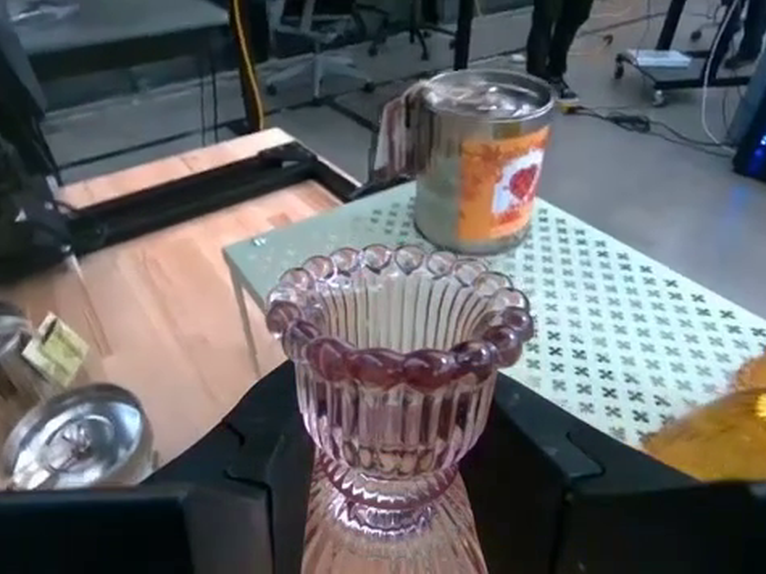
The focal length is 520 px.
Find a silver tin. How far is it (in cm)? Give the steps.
Location: (79, 444)
Opposite edges: (7, 441), (150, 432)
Size in the image = sqrt((150 - 7)^2 + (441 - 432)^2) = 143 px
True size: about 7.9 cm
Depth = focal length * true size / size in the image = 520 * 7.9 / 143 = 28.7 cm
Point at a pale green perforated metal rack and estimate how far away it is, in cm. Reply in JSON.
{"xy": [639, 349], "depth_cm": 26.2}
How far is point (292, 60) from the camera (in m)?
3.31
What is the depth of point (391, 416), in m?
0.07
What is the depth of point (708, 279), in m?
1.78
